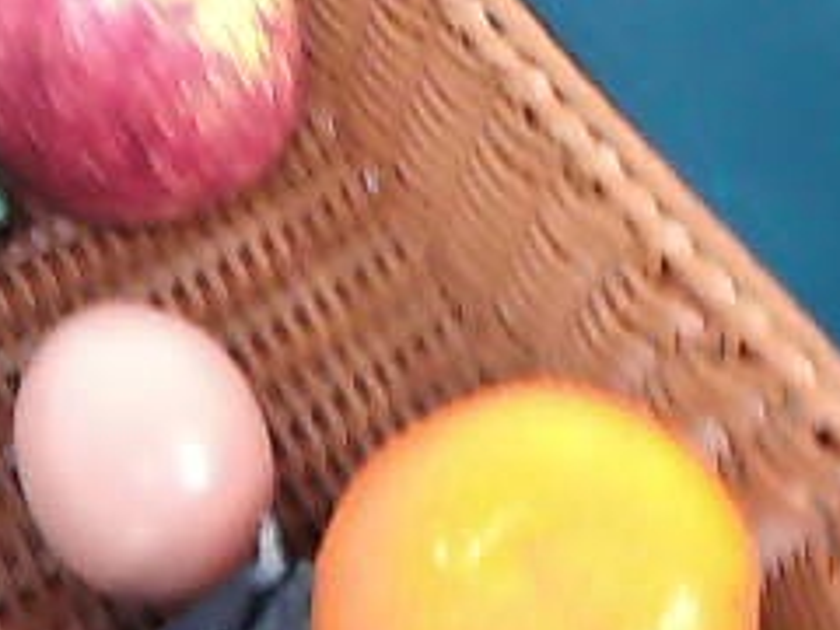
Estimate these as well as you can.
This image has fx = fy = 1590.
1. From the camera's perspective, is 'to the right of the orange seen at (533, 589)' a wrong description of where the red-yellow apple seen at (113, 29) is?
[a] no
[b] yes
[b] yes
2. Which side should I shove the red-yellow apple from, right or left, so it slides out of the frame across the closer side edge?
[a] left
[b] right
[b] right
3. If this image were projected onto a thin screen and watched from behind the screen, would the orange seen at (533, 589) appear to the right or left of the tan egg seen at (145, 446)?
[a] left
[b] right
[a] left
